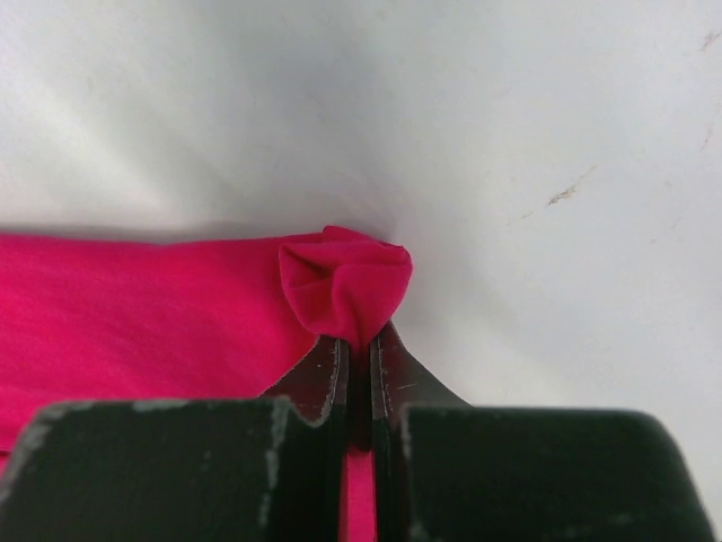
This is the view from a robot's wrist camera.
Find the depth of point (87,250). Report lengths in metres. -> Roughly 0.158 metres.
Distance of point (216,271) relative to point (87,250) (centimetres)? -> Roughly 5.1 centimetres.
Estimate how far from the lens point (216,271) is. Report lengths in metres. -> Roughly 0.150 metres.
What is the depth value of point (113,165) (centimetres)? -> Roughly 14.5 centimetres.
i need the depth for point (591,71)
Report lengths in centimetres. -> Roughly 10.8 centimetres.
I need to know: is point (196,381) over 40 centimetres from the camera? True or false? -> False.
